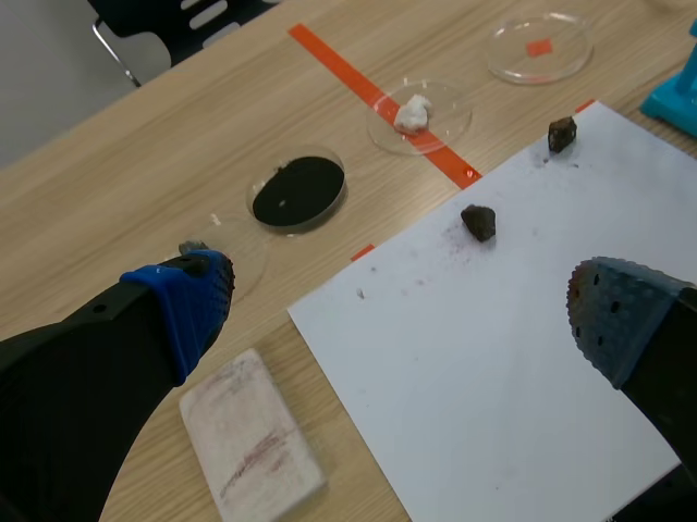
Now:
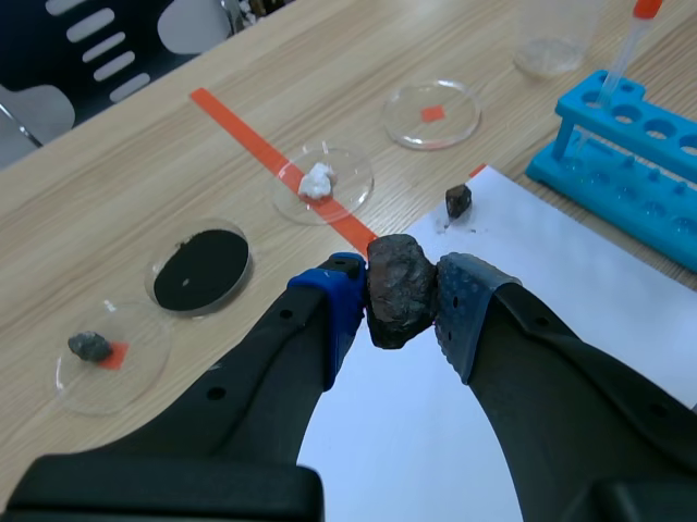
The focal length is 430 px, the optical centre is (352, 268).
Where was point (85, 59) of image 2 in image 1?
[183, 6]
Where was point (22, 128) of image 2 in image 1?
[127, 72]
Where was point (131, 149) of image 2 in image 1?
[232, 81]
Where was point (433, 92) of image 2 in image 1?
[542, 26]
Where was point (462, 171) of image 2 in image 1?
[568, 106]
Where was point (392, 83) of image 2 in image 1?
[496, 17]
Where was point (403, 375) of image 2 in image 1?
[493, 299]
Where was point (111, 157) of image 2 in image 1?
[214, 88]
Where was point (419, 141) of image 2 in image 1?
[523, 76]
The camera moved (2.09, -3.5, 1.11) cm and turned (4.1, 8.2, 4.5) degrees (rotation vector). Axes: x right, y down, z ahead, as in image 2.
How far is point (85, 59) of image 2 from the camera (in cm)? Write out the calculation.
Match in image 1: (183, 6)
Lens distortion: small
Without the rotation = (183, 6) rotated by (-4.1, -8.2, -4.5) degrees = (96, 46)
Shift in y = 46 - 59 = -13 px
Pixels from centre = 46 - 268 = -222 px
Depth = (focal length × move down - pixels from centre × move ahead) / shift = (430 × (-3.5) - (-222) × 1.11) / (-13) = (-1505 - (-246.42)) / (-13) = -1258.58 / (-13) = 96.8 cm
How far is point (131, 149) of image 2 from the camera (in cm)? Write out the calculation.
Match in image 1: (232, 81)
Lens distortion: small
Without the rotation = (232, 81) rotated by (-4.1, -8.2, -4.5) degrees = (153, 120)
Shift in y = 120 - 149 = -29 px
Pixels from centre = 120 - 268 = -148 px
Depth = (focal length × move down - pixels from centre × move ahead) / shift = (430 × (-3.5) - (-148) × 1.11) / (-29) = (-1505 - (-164.28)) / (-29) = -1340.72 / (-29) = 46.2 cm
